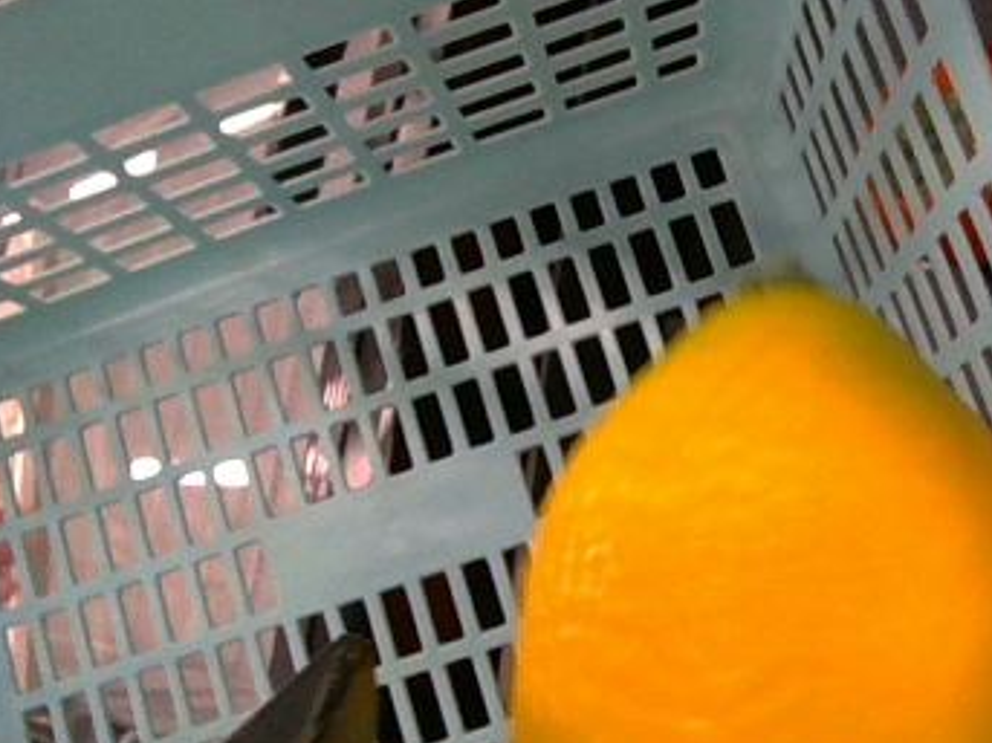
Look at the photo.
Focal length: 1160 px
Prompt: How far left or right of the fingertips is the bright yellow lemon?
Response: right: 0.2 inches

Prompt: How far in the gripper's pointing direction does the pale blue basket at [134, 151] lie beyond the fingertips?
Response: 9.2 inches

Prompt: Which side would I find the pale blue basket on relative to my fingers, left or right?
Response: left

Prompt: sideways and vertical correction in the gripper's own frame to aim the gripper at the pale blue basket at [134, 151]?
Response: left: 5.6 inches; down: 0.9 inches

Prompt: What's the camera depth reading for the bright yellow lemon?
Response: 3.5 inches

